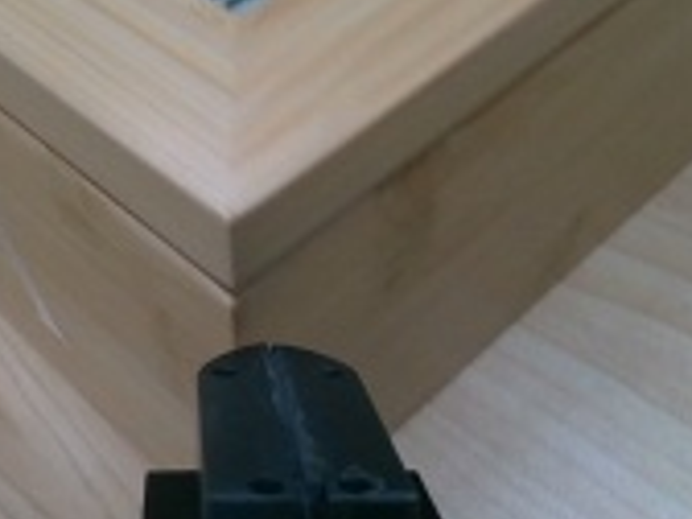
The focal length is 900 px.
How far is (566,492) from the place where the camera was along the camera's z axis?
16.7 cm

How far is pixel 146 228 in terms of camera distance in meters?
0.106

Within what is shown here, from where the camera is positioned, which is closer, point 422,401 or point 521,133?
point 521,133

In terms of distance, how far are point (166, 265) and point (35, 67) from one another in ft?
0.094

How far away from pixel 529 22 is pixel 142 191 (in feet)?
0.168

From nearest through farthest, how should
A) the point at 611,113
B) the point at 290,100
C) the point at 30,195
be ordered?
the point at 290,100, the point at 30,195, the point at 611,113

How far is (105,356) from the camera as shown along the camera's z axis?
0.468 feet

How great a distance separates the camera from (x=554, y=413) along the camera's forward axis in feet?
0.583

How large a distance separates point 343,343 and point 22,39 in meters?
0.060

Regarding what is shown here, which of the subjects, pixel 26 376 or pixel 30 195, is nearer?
pixel 30 195

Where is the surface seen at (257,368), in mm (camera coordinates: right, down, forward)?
(-10, 12, 94)

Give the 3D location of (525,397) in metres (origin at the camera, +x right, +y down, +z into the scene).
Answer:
(0.034, 0.027, 0.180)

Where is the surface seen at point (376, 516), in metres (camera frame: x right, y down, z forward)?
(0.002, 0.021, 0.073)

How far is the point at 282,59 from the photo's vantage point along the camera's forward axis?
0.106 meters

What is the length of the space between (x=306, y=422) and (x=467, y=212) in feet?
0.193

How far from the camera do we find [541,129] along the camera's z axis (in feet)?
0.458

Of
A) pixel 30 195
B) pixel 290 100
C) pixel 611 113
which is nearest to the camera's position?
pixel 290 100

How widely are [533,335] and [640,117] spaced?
0.046 metres

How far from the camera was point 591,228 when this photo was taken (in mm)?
191

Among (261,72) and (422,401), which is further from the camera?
(422,401)

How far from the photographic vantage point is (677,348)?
0.189 metres

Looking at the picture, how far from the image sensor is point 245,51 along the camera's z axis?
4.19 inches

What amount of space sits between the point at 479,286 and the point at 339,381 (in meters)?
0.071
